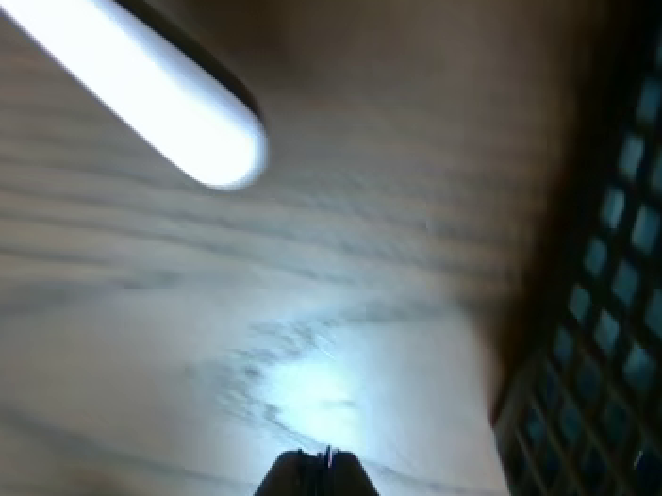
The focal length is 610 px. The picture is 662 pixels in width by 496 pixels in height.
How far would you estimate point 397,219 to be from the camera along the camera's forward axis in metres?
0.166

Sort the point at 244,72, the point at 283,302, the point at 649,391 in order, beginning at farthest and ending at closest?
the point at 283,302 > the point at 244,72 > the point at 649,391

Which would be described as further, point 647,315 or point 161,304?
point 161,304

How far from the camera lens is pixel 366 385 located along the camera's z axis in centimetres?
18.4

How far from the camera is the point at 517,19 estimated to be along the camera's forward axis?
0.150 meters

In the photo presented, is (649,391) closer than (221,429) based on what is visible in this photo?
Yes

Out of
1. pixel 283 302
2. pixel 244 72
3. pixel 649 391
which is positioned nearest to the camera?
pixel 649 391

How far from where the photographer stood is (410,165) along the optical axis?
161mm

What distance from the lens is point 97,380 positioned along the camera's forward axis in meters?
0.175

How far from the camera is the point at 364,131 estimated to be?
156mm

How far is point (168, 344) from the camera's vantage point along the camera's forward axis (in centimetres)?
17.3

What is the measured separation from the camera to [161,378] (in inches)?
6.94

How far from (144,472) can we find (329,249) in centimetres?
9.4

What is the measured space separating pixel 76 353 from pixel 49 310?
15 millimetres

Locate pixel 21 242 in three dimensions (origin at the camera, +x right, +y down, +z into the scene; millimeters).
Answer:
(-81, -1, 158)

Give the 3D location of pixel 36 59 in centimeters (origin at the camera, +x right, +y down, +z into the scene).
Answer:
(-6.9, -4.4, 14.2)

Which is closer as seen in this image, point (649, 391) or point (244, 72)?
point (649, 391)

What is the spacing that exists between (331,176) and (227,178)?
0.027m

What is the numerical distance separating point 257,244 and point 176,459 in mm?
76

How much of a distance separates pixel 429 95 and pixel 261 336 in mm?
80

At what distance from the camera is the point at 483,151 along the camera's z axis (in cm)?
16.2

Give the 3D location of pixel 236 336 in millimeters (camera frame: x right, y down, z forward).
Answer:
(-27, 25, 174)

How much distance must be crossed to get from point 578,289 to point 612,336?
2.1 cm
